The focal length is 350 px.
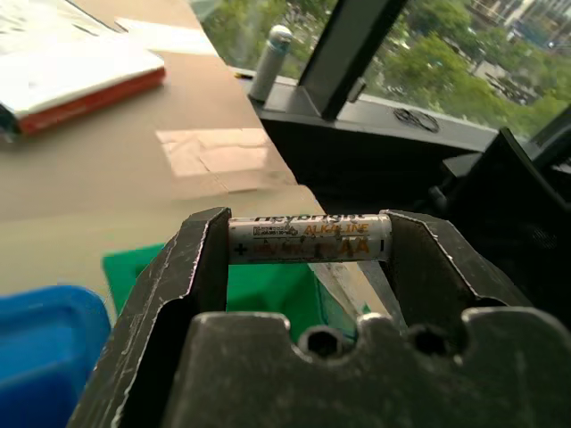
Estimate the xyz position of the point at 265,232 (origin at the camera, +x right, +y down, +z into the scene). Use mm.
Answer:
(-5, 6, 105)

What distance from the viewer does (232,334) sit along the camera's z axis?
0.059 m

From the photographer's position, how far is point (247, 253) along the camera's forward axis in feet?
0.344

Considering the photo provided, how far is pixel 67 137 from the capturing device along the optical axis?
0.261m

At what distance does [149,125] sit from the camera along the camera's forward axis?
308 millimetres

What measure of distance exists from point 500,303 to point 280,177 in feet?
0.932

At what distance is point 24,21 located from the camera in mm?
307

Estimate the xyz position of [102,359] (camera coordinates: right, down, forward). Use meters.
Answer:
(-0.031, 0.025, 0.060)

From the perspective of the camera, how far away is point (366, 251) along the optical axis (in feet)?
0.342

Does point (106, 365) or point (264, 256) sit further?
point (264, 256)

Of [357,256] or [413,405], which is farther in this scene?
[357,256]

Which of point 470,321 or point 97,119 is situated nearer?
point 470,321

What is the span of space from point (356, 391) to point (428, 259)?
0.129 feet

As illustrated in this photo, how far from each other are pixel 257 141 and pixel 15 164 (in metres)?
0.207

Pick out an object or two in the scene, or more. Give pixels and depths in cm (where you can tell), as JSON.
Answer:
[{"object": "green bin", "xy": [259, 291]}, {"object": "battery", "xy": [308, 237], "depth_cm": 10.5}]

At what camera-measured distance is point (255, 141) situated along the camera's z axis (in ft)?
1.190

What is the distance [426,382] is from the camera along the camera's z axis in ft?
0.165
